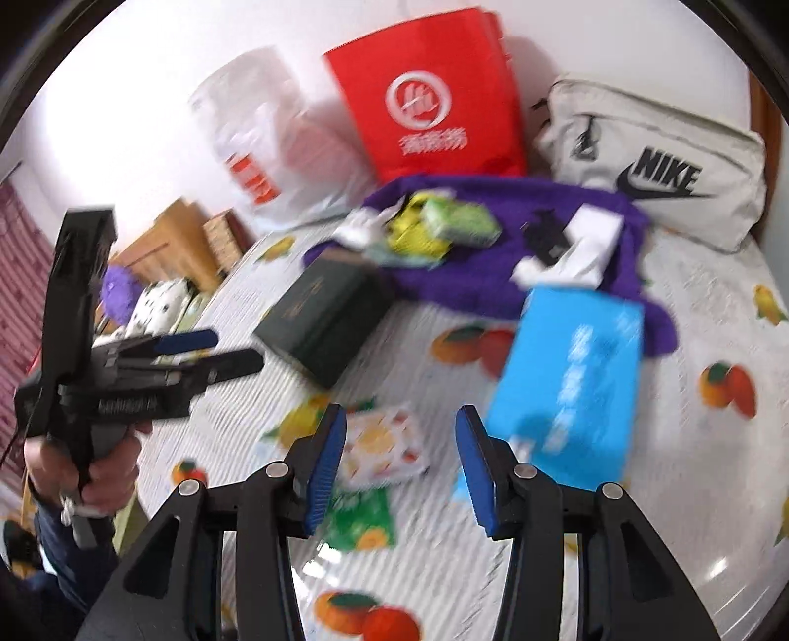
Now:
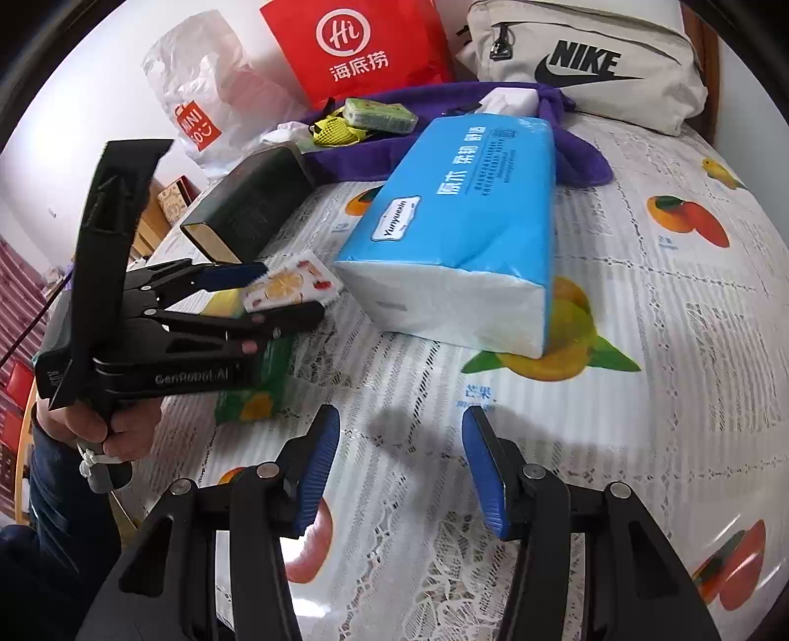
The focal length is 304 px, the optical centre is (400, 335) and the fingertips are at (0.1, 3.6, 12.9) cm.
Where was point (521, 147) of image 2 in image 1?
[620, 371]
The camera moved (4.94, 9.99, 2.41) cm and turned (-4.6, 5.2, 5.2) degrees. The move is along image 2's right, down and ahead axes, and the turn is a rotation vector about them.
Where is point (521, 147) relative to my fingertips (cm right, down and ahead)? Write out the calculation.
In image 1: (620, 371)
Lens distortion: too large to triangulate
Depth ≈ 12.9 cm
Right of the camera ≈ 6.4 cm
Down from the camera ≈ -10.0 cm
Offset = (right, down, depth) - fingertips = (6.4, -10.0, 12.9) - (0.1, 3.6, 12.9) = (6.3, -13.6, 0.0) cm
Between the fingers? no
